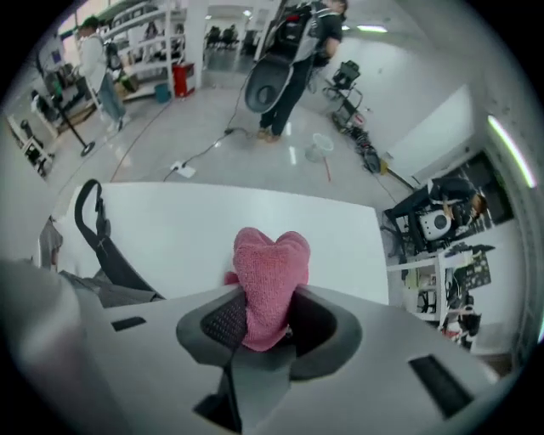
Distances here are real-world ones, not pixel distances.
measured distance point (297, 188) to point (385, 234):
1.44 meters
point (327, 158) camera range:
1.63 meters
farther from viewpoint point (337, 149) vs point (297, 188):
Point (337, 149)
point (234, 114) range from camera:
1.45 meters
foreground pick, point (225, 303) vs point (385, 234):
Point (225, 303)
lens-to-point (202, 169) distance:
1.07 meters
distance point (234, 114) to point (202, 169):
1.08 meters
